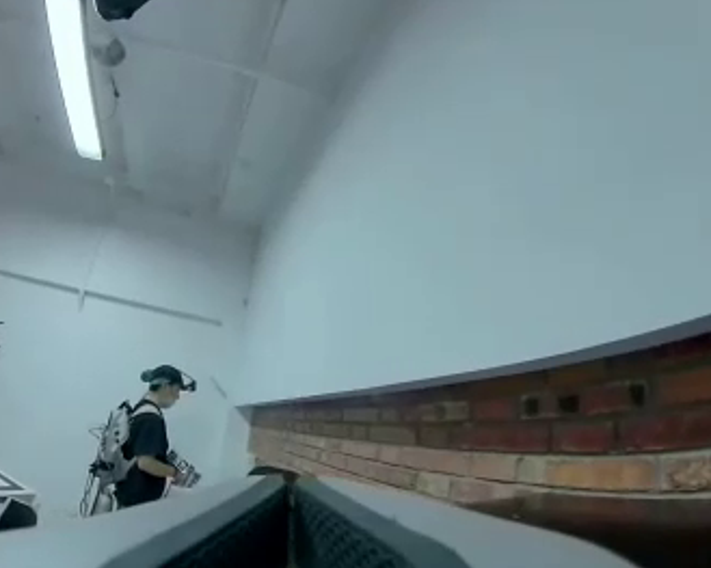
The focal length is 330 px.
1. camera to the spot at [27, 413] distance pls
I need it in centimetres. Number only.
163.9
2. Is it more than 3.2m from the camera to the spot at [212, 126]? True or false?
false
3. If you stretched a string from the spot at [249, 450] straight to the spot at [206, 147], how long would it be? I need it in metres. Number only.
2.412
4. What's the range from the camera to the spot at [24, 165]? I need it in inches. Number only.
85.9
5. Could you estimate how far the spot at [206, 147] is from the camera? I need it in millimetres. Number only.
2329
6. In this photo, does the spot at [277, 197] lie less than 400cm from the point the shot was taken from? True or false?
true
